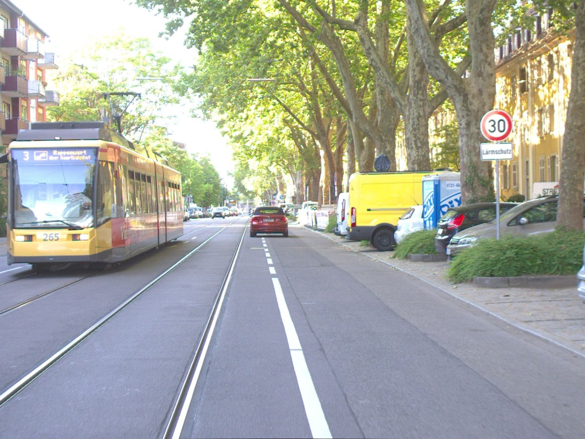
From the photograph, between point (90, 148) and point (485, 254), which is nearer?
point (485, 254)

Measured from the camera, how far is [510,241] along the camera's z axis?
2292cm

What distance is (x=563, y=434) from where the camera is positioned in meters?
8.44

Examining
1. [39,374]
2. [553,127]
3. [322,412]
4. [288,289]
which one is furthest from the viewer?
[553,127]

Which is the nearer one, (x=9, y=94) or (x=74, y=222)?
(x=74, y=222)

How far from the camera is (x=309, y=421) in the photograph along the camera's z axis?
863cm

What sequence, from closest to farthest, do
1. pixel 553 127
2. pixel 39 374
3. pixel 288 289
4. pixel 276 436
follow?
pixel 276 436, pixel 39 374, pixel 288 289, pixel 553 127

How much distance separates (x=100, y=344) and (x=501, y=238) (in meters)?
12.2

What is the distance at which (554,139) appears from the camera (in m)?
73.3

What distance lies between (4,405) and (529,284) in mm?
13821

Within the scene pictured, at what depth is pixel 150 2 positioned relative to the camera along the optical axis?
142 feet

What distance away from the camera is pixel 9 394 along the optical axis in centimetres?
1012

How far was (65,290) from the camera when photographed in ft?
73.2

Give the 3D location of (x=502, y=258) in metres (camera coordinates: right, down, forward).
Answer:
(3.74, 0.69, 22.33)

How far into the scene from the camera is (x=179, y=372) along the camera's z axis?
11.2 meters

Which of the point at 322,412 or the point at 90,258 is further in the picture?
the point at 90,258

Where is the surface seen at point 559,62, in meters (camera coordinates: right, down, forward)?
(15.22, -8.88, 71.64)

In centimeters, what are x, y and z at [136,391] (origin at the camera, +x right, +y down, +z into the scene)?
(-127, 139, 1017)

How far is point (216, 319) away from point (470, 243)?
36.5 ft

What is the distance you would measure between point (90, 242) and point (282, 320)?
1163 cm

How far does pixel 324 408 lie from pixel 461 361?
3.39 m

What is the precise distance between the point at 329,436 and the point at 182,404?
173 cm

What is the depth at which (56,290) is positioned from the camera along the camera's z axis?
22362 mm
